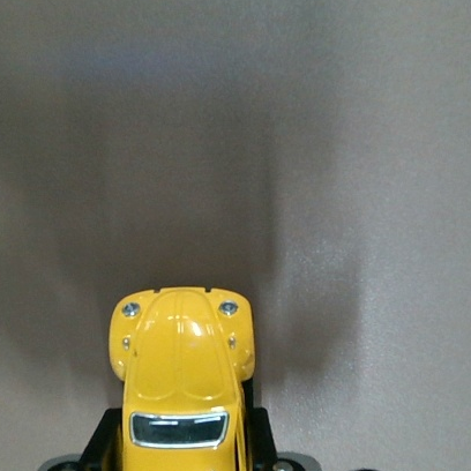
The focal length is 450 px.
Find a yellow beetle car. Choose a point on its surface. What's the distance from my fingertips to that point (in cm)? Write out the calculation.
Where the fingertips would meet: at (187, 428), depth ≈ 16.4 cm
Yellow beetle car: at (181, 342), depth ≈ 13.1 cm
Ahead = object depth - fingertip depth = 13.1 - 16.4 = -3.3 cm
Right of the fingertips ≈ 0.1 cm
Down from the fingertips ≈ -3.7 cm
Straight-line distance = √(ahead² + right² + down²) = √((-3.3)² + 0.1² + (-3.7)²) = 5.0 cm
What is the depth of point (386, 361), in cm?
15.3
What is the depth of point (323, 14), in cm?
13.3
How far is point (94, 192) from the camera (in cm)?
14.9
